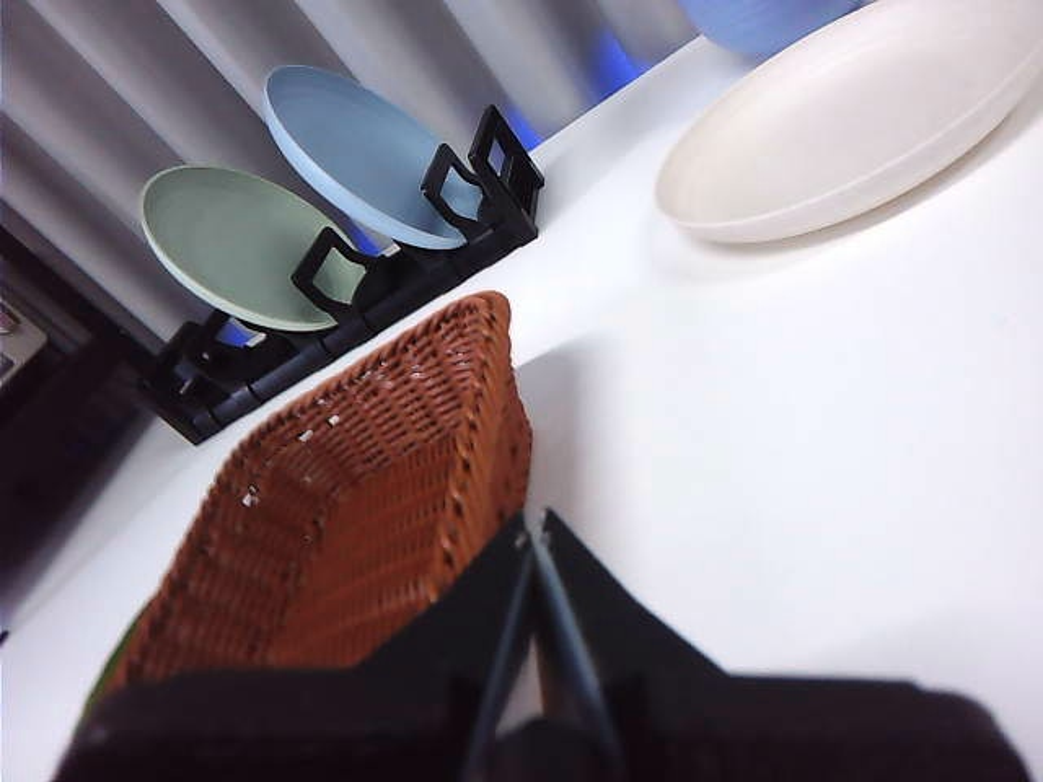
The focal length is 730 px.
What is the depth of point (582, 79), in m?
0.749
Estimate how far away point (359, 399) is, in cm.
40.3
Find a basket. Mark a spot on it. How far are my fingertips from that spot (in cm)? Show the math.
Where the fingertips would meet: pixel (540, 565), depth ≈ 12.3 cm
Basket: pixel (346, 514), depth ≈ 41.2 cm
Forward = object depth - fingertip depth = 41.2 - 12.3 = 28.9 cm
Right of the fingertips ≈ -10.6 cm
Down from the fingertips ≈ 4.0 cm
Distance = √(forward² + right² + down²) = √(28.9² + (-10.6)² + 4.0²) = 31.0 cm
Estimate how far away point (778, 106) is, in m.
0.453
